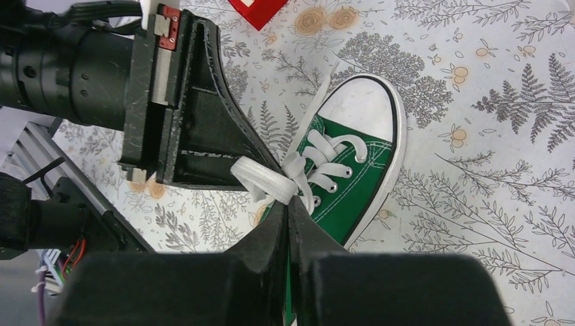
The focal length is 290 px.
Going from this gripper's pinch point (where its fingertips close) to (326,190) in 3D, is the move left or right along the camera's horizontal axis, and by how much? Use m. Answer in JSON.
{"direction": "right", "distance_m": 0.030}

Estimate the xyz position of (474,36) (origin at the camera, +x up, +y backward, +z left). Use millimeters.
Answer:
(119, -266, -169)

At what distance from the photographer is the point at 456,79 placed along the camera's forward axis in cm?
26.3

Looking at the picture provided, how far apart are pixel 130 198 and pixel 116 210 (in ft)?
0.114

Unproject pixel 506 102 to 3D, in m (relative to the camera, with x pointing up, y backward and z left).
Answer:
(0.053, -0.242, -0.180)

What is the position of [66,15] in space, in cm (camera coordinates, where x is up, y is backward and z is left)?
(8.2, -15.7, 12.2)

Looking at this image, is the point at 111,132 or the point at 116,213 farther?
the point at 111,132

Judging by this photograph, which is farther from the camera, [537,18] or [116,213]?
[116,213]

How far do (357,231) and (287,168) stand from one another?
0.081 m

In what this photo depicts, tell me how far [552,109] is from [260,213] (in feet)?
0.881

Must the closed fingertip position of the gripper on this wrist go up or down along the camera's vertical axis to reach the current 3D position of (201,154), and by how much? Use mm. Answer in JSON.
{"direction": "up", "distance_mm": 26}

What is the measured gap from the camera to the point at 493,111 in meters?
0.245

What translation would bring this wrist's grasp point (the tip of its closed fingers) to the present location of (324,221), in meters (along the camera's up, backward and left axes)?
(-0.027, -0.091, -0.029)

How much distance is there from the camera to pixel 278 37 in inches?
14.26

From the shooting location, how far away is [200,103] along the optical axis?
0.178 meters

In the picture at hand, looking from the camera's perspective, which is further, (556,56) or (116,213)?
(116,213)

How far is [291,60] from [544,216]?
278mm

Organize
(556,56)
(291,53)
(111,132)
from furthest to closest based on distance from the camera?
1. (111,132)
2. (291,53)
3. (556,56)

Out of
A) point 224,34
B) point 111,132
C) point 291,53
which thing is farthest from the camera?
point 111,132

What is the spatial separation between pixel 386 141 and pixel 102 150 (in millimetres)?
428

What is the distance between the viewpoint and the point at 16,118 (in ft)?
1.843

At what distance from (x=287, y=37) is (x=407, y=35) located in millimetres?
140

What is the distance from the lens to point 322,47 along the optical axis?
332mm

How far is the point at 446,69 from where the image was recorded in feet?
0.882

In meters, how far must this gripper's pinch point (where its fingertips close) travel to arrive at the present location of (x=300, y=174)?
0.084

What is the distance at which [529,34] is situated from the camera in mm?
248

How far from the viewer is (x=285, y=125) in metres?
0.326
